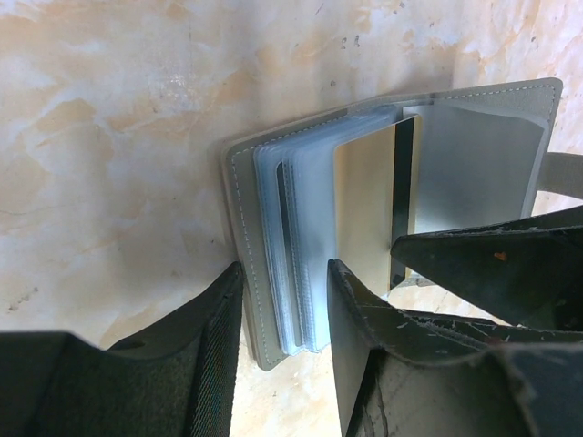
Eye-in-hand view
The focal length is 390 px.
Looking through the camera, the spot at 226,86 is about 12.6 cm away.
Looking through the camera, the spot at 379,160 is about 16.2 cm away.
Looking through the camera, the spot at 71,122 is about 10.3 cm away.
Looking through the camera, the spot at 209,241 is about 14.1 cm away.
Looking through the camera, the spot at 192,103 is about 12.1 cm away.
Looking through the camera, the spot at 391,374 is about 5.9 cm away.
